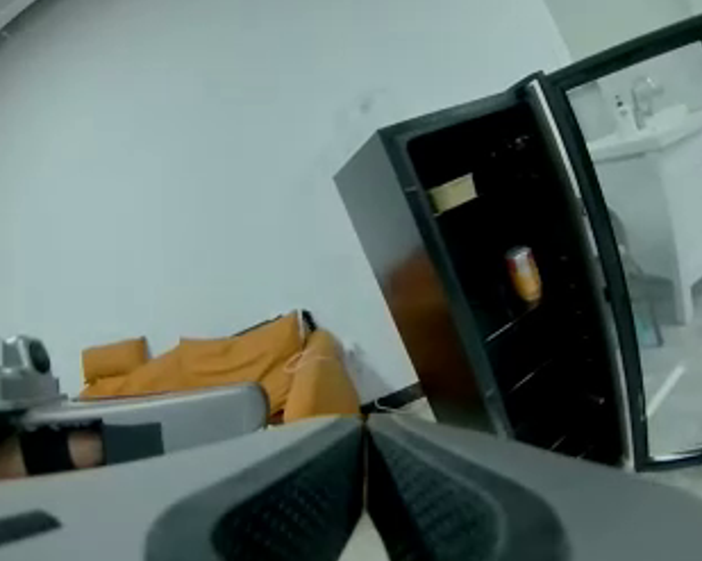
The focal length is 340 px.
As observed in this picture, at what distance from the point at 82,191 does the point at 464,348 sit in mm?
1780

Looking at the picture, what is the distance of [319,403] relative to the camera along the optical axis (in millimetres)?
948

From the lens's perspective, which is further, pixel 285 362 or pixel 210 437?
pixel 285 362

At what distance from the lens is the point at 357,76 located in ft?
4.295

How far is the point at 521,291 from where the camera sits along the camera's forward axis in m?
0.740

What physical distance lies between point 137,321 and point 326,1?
68.01 inches

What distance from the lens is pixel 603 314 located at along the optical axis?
667 millimetres

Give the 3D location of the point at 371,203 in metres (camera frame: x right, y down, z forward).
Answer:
(0.041, -0.154, 0.669)

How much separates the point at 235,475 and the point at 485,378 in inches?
23.40

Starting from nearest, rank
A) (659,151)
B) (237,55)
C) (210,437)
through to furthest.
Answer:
1. (210,437)
2. (659,151)
3. (237,55)

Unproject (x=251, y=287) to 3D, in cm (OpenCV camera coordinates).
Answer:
(-43.9, 3.3, 148.2)

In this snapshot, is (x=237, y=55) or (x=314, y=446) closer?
(x=314, y=446)

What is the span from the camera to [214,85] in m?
1.311

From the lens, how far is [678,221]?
1.694 feet

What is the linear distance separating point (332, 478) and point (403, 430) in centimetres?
2.5

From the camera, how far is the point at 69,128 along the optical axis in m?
1.328

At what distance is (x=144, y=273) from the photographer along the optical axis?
1.463 meters

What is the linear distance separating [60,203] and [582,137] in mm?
2081

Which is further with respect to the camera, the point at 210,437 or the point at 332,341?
the point at 332,341

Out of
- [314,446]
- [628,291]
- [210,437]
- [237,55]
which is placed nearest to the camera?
[314,446]

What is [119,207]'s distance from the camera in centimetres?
140.4

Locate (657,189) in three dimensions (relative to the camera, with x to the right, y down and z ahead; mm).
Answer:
(603, -167, 518)

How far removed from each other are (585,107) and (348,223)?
1.021m
